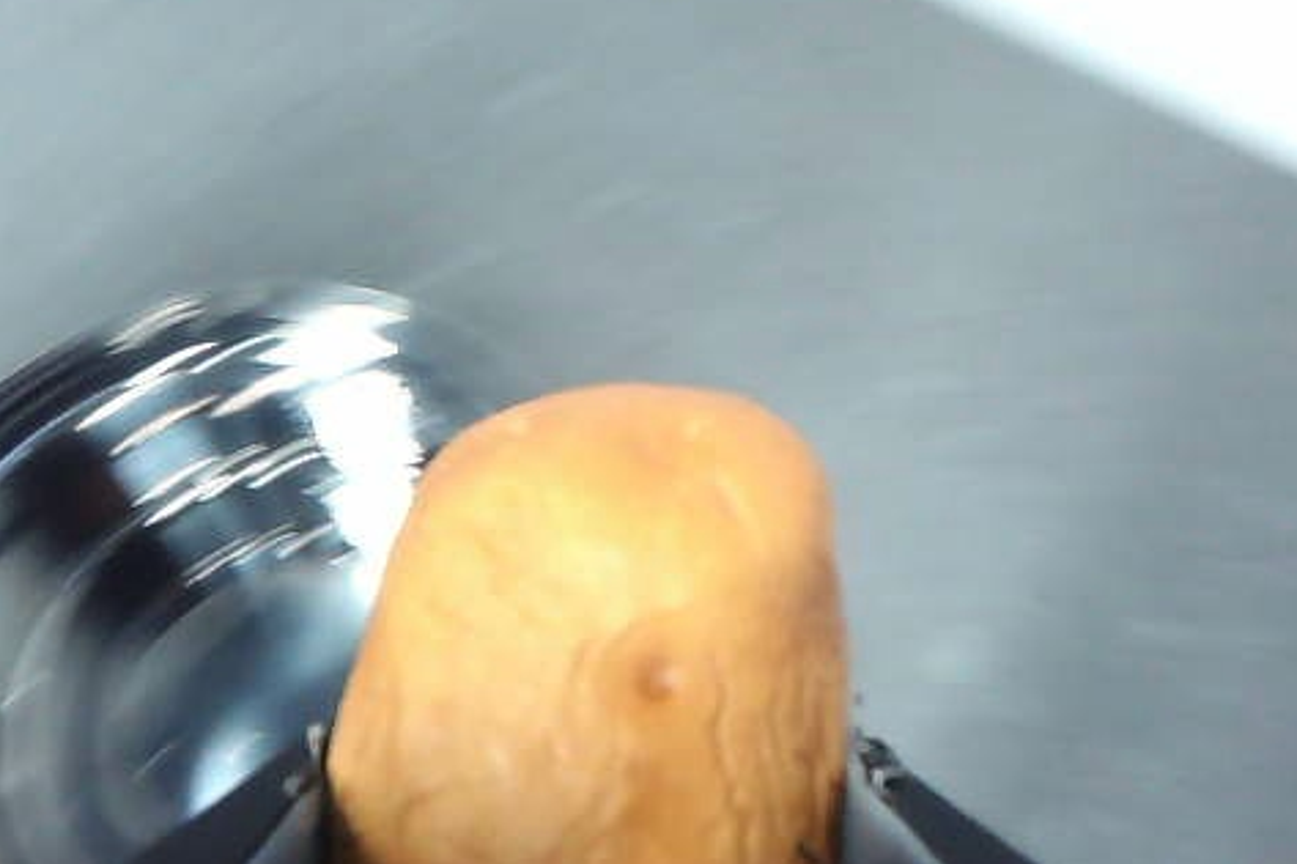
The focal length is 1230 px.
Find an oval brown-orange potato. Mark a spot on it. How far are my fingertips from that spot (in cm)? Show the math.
Where the fingertips would meet: at (582, 764), depth ~ 13.4 cm
Oval brown-orange potato: at (596, 714), depth ~ 10.5 cm
Ahead = object depth - fingertip depth = 10.5 - 13.4 = -2.9 cm
Right of the fingertips ~ 0.1 cm
Down from the fingertips ~ -1.0 cm
Total distance = sqrt(ahead**2 + right**2 + down**2) = sqrt((-2.9)**2 + 0.1**2 + (-1.0)**2) = 3.1 cm
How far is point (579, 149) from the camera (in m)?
0.642
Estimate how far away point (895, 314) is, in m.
0.599
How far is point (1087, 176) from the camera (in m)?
0.630
